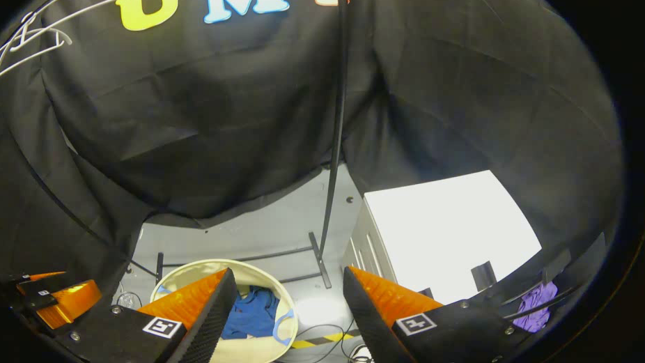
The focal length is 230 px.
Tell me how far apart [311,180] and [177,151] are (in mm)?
786

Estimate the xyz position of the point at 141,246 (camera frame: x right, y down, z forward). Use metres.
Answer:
(-0.994, 0.441, 0.890)

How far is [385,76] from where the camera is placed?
867 millimetres

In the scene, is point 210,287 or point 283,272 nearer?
point 210,287

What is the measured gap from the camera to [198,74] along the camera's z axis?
0.68m

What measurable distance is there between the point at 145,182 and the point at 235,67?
75.5 cm

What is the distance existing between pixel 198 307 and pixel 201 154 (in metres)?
0.96

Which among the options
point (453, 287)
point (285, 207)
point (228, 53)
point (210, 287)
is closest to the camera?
point (210, 287)

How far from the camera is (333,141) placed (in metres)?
0.45

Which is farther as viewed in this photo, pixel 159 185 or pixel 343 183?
pixel 343 183

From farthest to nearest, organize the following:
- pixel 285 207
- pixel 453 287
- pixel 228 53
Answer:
pixel 285 207 > pixel 228 53 > pixel 453 287

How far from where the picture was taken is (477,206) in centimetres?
50.1

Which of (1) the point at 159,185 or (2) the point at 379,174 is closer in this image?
(1) the point at 159,185

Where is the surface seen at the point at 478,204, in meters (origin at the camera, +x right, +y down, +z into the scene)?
(0.437, 0.075, 0.505)

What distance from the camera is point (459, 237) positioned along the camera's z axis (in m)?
0.44

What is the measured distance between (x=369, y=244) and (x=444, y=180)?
29.4 cm

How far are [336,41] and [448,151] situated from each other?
2.250ft

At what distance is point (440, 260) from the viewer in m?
0.40

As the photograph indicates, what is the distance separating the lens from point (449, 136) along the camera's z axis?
714mm

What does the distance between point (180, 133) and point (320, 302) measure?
1.02 m

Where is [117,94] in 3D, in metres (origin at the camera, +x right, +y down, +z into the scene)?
(-0.829, -0.410, 0.550)

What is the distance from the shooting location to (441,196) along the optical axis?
533 millimetres

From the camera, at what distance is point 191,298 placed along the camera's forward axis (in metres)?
0.09
